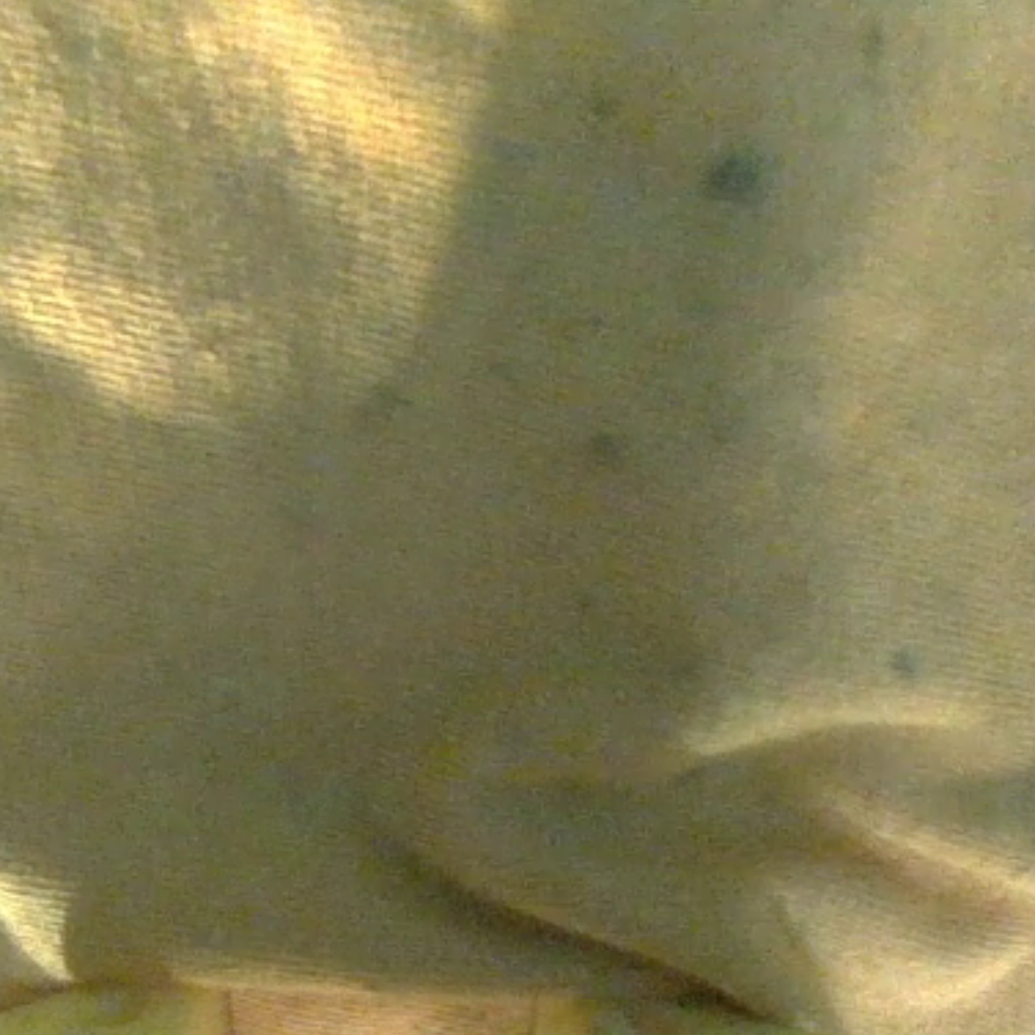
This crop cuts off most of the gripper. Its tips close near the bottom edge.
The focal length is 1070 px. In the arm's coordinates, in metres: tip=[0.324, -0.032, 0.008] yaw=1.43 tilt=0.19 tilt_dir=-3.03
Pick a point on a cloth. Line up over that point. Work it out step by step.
Cloth: at (391, 503)
Going straight down, the gripper lands at: (387, 993)
Gap right in the image ≈ 0.001 m
Gap up in the image ≈ 0.045 m
Image right, in the arm's axes = (cos(yaw), sin(yaw)) = (cos(1.43), sin(1.43)) = (0.140, 0.990)
Image up, in the arm's axes = (-sin(yaw), cos(yaw)) = (-0.990, 0.140)
Move = gap right * image right + gap up * image up = 0.001 * (0.140, 0.990) + 0.045 * (-0.990, 0.140) = (-0.044, 0.007) m
New position = tip + move = (0.324, -0.032) + (-0.044, 0.007) = (0.280, -0.025) m
Length of the move = sqrt((-0.044)^2 + 0.007^2) = 0.045 m
Lined up before moving (within 0.02 m)? 0.045 >= 0.02, so no
